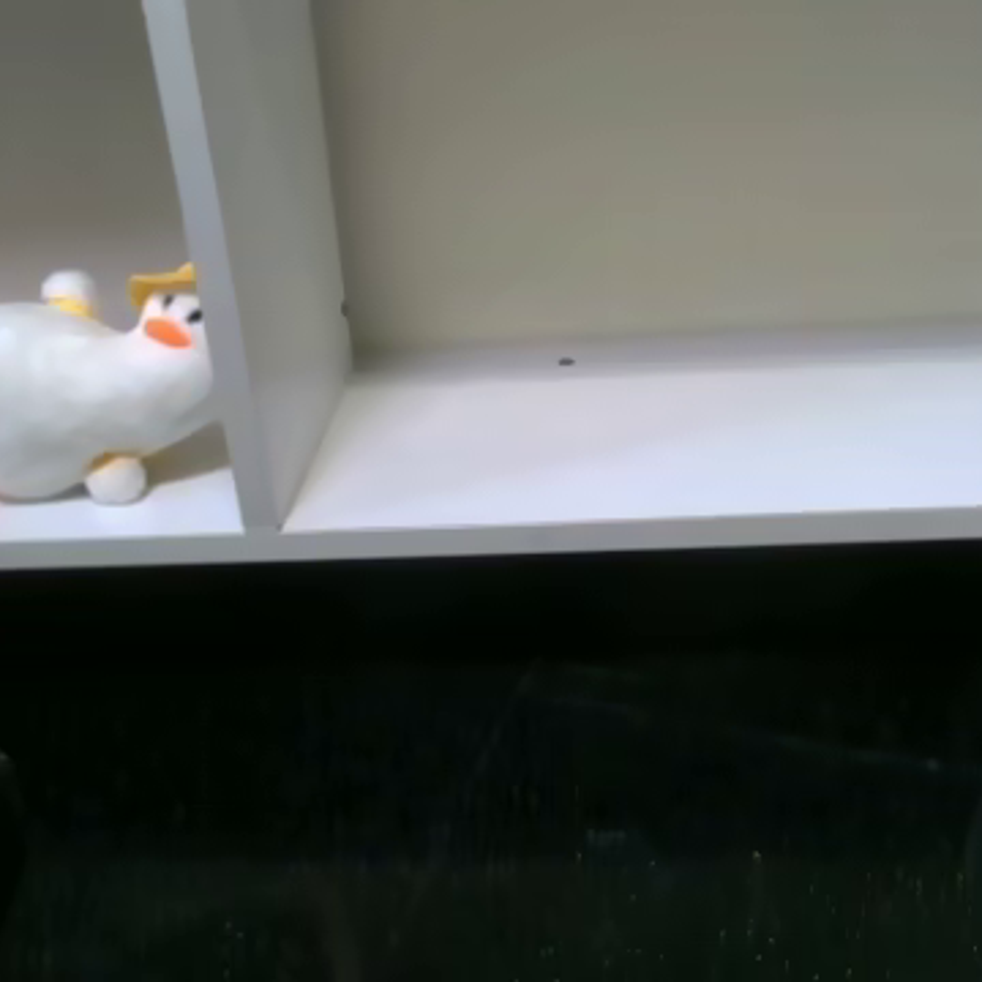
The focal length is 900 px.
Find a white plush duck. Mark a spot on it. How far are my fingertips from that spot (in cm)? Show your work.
Where the fingertips would meet: at (451, 774), depth ≈ 9.9 cm
White plush duck: at (75, 396), depth ≈ 33.0 cm
Forward = object depth - fingertip depth = 33.0 - 9.9 = 23.1 cm
Right of the fingertips ≈ -13.8 cm
Down from the fingertips ≈ -6.8 cm
Distance = sqrt(forward^2 + right^2 + down^2) = sqrt(23.1^2 + (-13.8)^2 + (-6.8)^2) = 27.8 cm
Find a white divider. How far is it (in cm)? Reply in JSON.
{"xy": [230, 45], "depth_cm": 28.4}
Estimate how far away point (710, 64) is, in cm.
42.2
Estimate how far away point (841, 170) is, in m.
0.44
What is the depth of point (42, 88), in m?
0.42
